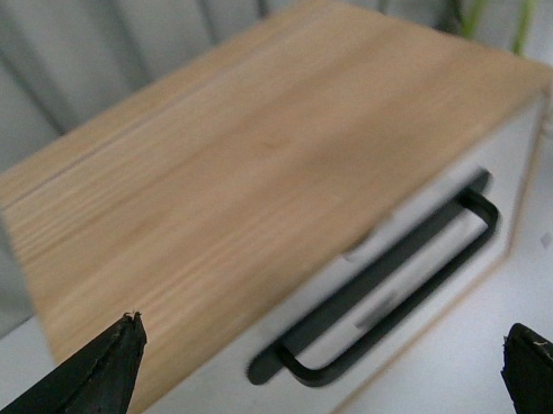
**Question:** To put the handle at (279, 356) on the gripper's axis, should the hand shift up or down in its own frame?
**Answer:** down

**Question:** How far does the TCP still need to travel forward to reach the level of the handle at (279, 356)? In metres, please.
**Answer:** 0.100 m

